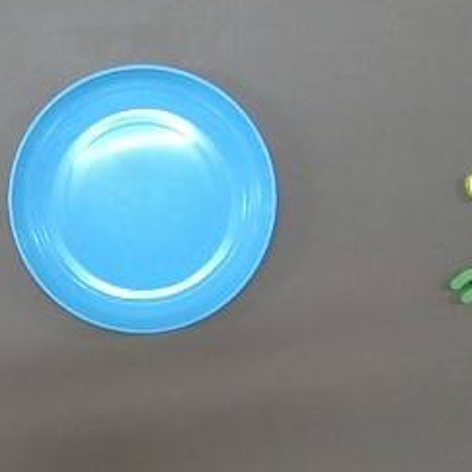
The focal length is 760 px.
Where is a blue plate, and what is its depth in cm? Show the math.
Position in the image: (141, 199)
Edge pixels: (8, 199), (277, 199)
Apparent span = 277 - 8 = 269 px
Real span: about 19.9 cm
Depth = focal length * real span / apparent span = 760 * 19.9 / 269 = 56.2 cm
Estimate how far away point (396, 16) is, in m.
0.570
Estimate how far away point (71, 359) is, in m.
0.597
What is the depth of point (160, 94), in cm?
56.2
